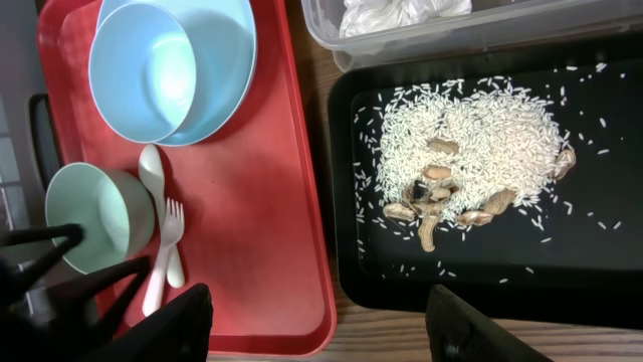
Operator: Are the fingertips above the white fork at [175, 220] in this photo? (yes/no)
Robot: no
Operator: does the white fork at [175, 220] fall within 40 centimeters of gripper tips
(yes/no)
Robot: yes
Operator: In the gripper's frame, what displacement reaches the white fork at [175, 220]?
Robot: 15.2 centimeters left, 10.9 centimeters down and 22.0 centimeters forward
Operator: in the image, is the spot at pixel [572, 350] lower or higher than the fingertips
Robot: lower
